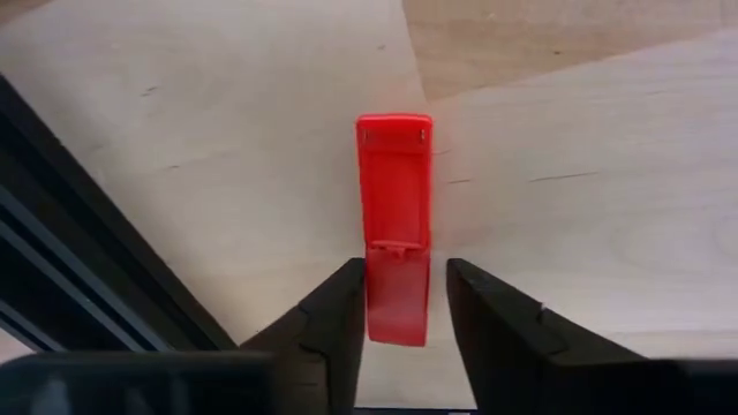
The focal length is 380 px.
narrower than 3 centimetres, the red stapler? yes
